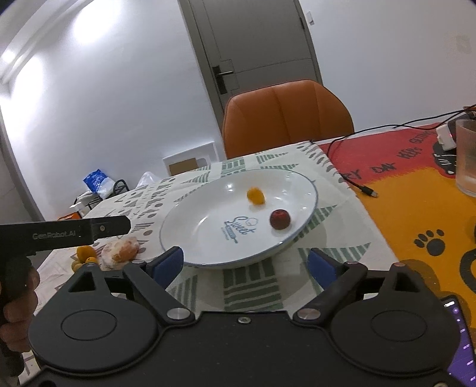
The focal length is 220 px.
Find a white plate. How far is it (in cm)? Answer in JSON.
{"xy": [219, 230], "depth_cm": 30.7}
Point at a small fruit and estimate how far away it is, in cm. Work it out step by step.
Location: (280, 219)
Edge pixels: (269, 219), (290, 219)
Size in the image = 290 − 269 = 21 px
Real size ≈ 2.6 cm
Distance from the camera = focal length × real size ÷ size in the image = 220 × 2.6 ÷ 21 = 27.2 cm
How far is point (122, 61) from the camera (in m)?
1.41
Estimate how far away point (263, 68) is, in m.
1.49
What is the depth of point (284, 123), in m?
0.80
